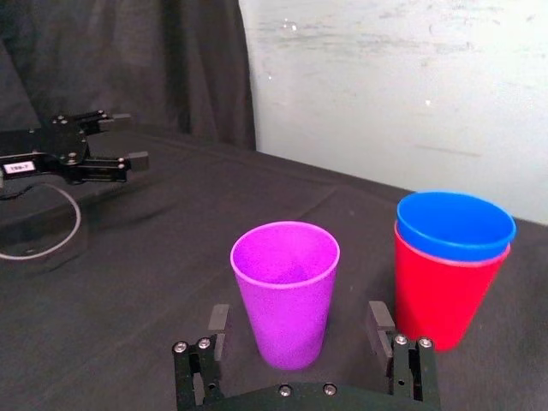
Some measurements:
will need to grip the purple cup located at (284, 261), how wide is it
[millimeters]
It's about 53 millimeters across.
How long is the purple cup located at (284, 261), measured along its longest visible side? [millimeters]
About 93 millimeters.
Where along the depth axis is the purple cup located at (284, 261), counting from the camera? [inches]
Looks like 9.3 inches.
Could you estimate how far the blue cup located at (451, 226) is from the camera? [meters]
It's about 0.232 meters away.
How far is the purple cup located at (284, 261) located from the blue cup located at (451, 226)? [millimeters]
About 118 millimeters apart.
